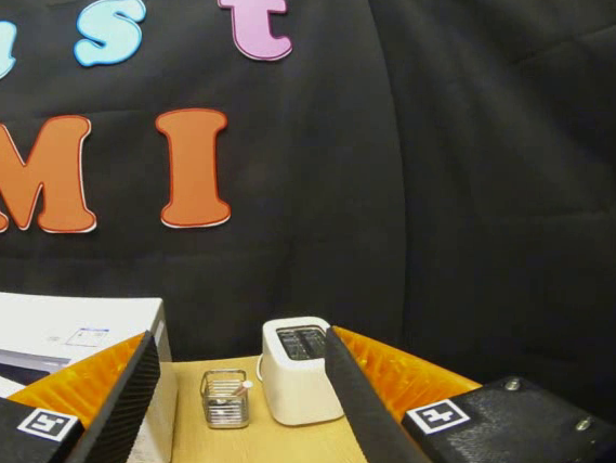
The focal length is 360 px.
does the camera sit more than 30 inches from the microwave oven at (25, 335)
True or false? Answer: False
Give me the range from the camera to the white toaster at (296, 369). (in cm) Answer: 44.9 centimetres
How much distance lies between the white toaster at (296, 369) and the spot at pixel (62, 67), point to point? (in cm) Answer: 85.5 centimetres
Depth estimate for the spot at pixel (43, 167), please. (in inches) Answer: 23.2 inches
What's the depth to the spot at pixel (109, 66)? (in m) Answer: 0.608 metres
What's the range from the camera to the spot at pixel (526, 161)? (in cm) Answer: 60.7 centimetres
